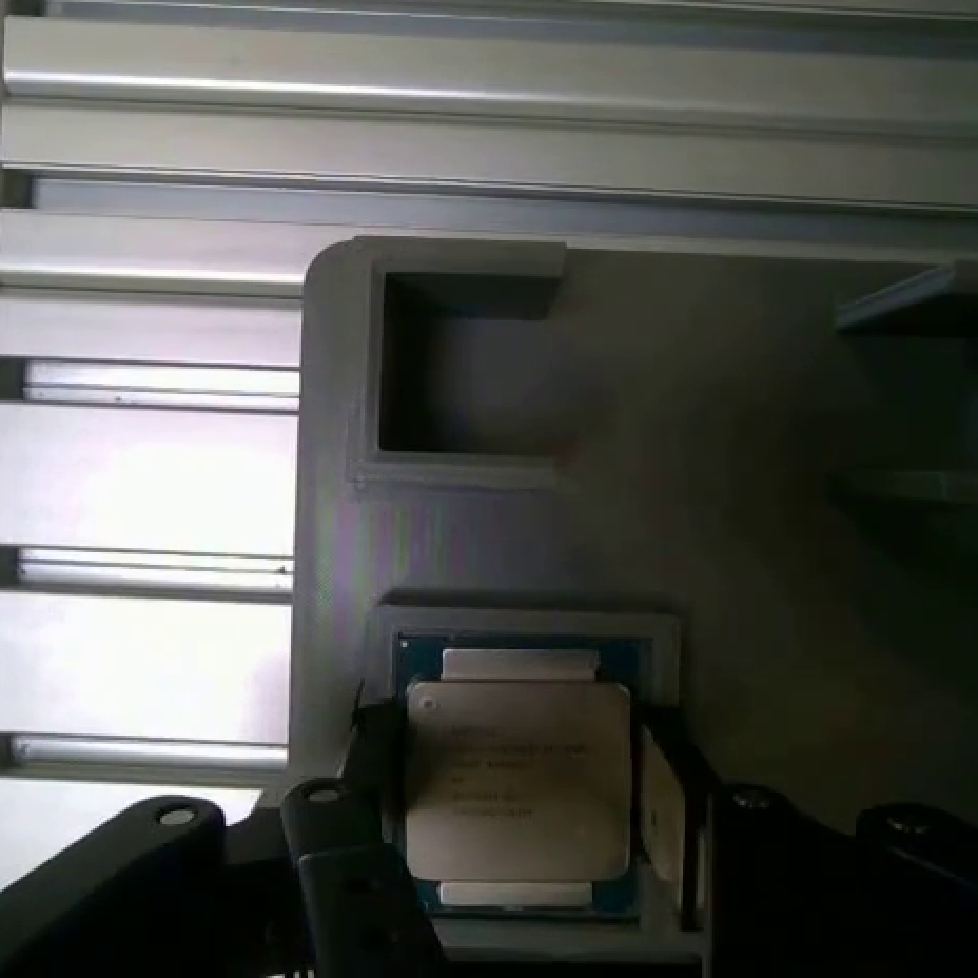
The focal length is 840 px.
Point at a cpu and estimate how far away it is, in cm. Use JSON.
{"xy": [519, 799], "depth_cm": 15.5}
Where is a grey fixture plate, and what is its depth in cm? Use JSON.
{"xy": [726, 452], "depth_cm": 16.6}
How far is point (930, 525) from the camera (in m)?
0.166
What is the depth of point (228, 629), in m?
0.174
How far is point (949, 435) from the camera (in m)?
0.166
